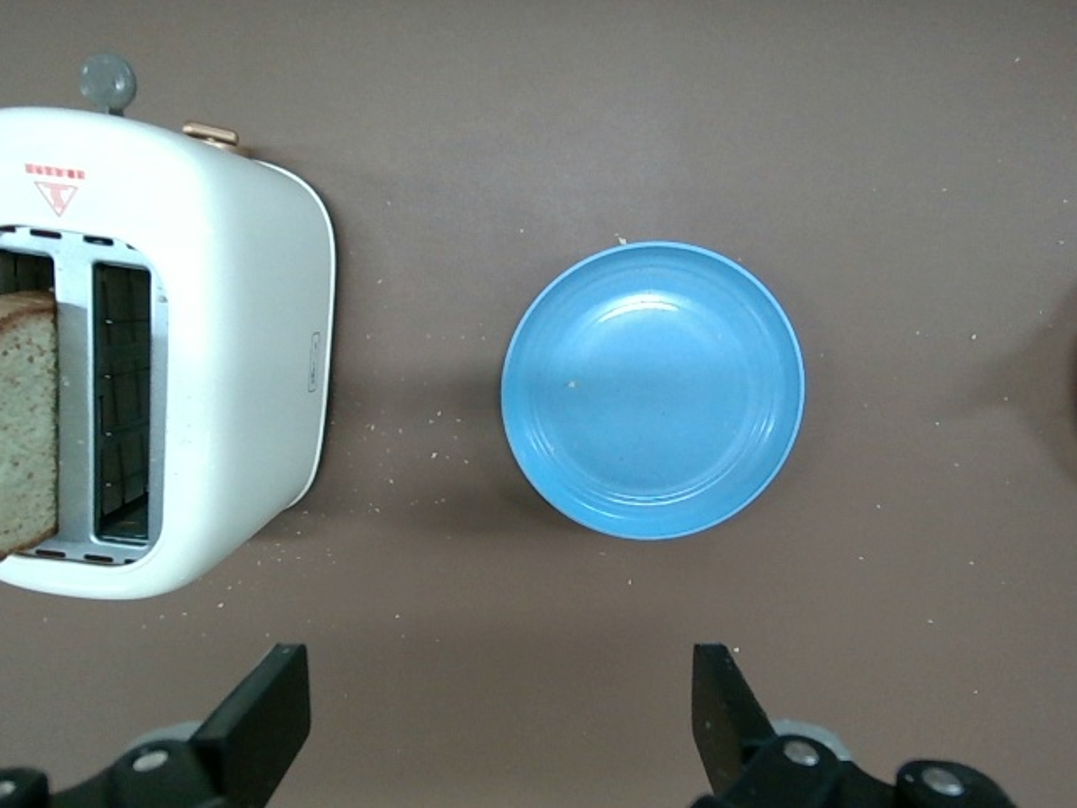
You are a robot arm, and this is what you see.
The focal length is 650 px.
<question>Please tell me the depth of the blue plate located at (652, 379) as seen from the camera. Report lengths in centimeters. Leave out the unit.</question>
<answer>44.3</answer>
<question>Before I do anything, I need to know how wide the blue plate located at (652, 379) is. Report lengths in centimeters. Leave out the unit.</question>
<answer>19.7</answer>
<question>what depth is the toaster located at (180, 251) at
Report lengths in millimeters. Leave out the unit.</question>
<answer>275</answer>
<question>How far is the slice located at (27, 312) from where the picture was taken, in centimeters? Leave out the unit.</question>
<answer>26.8</answer>
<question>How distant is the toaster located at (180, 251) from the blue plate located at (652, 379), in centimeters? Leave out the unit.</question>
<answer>28.7</answer>
